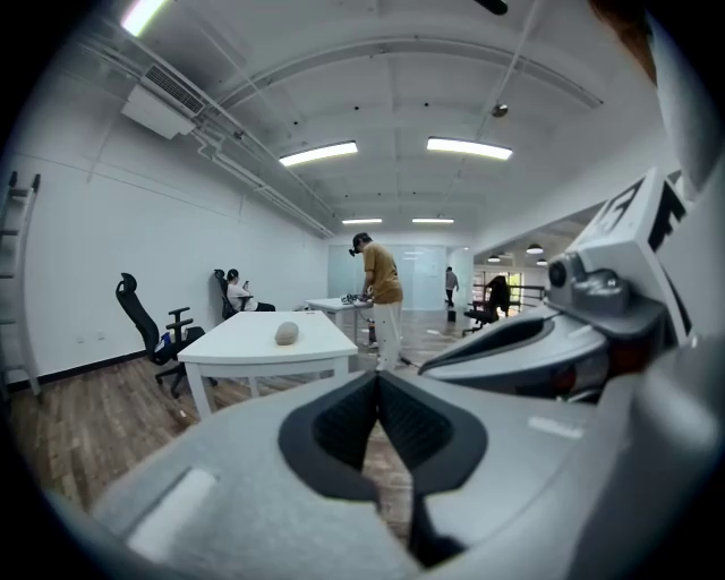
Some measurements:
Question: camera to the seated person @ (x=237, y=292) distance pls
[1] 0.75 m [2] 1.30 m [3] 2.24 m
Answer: [3] 2.24 m

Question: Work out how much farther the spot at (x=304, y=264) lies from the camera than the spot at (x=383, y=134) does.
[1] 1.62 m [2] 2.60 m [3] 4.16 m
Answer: [2] 2.60 m

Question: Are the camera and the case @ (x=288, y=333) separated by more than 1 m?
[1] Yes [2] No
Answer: [2] No

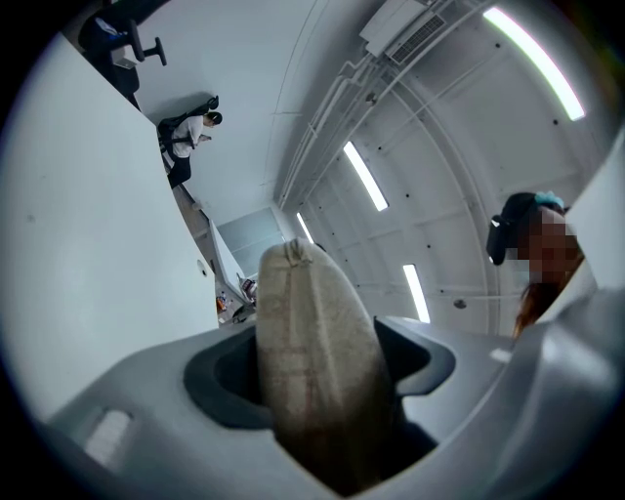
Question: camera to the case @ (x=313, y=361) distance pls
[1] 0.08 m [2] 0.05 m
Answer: [1] 0.08 m

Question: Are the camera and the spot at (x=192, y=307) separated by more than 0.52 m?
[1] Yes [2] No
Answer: [2] No

